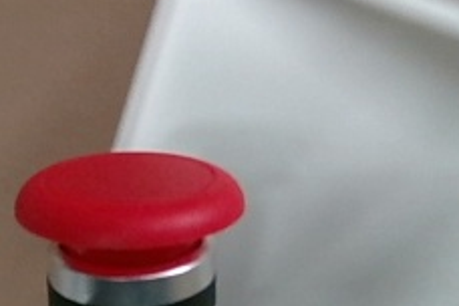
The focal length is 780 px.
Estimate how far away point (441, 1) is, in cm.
33.3
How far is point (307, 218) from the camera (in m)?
0.210
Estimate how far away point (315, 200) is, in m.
0.208
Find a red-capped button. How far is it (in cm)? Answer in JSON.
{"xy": [125, 214], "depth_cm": 12.5}
